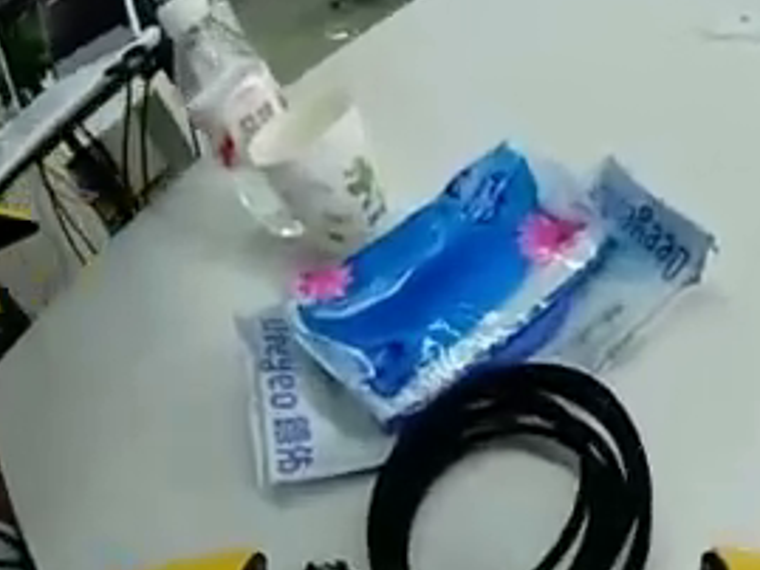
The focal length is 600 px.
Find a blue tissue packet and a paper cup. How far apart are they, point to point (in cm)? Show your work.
Blue tissue packet: pixel (467, 280), depth ≈ 26.2 cm
Paper cup: pixel (309, 153), depth ≈ 29.3 cm
Difference in the image plane ≈ 10.4 cm
Depth difference = 29.3 − 26.2 = 3.1 cm
Total distance = √(difference in the image plane² + depth difference²) = √(10.4² + 3.1²) = 10.9 cm
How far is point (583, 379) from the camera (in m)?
0.21
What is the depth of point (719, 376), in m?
0.21
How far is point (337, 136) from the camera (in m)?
0.30
